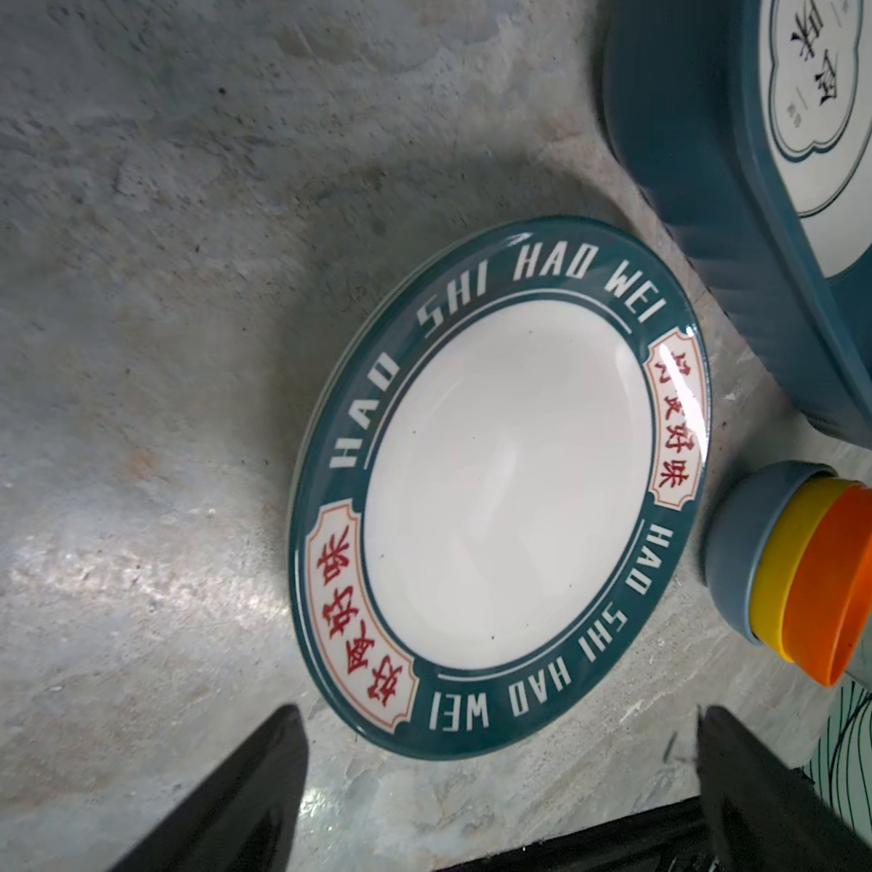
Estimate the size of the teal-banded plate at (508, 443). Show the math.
Physical size: about 18.5 cm
Edges: (385, 747), (607, 226)
Size in pixels = sqrt((607 - 385)^2 + (747 - 226)^2) = 566 px
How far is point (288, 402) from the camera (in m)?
0.153
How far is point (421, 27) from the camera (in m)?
0.147
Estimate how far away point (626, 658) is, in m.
0.310
